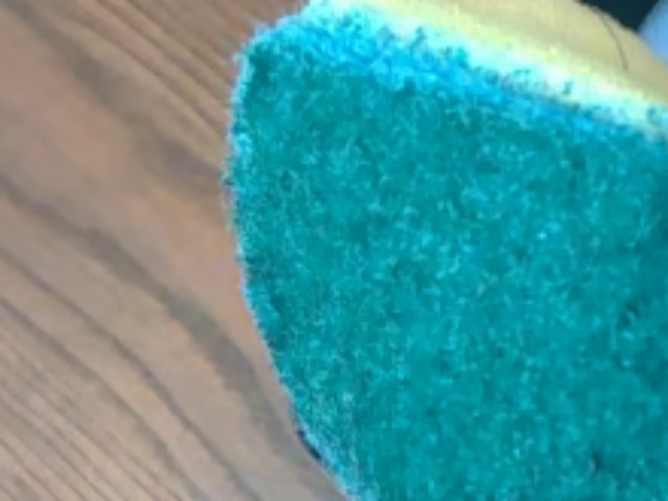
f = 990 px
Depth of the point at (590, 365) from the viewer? It's roughly 2.4 in from the lens.
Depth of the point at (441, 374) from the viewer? It's roughly 2.6 in from the lens.
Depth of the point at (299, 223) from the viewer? It's roughly 2.8 in from the lens.
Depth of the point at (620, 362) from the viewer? It's roughly 2.4 in from the lens.
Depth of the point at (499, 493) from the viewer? It's roughly 2.6 in from the lens.
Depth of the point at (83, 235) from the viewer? It's roughly 14.8 in from the lens.
